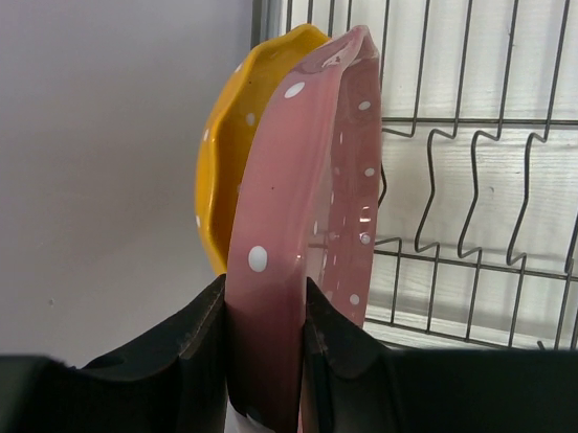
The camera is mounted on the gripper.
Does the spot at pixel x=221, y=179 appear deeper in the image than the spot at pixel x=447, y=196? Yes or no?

No

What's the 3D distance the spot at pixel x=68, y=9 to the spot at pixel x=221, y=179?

It's about 13.0 centimetres.

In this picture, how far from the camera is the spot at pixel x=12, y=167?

20.7 centimetres.

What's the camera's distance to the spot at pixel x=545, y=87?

About 30.9 centimetres.

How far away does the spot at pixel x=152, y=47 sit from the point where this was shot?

Close to 28.5 centimetres.

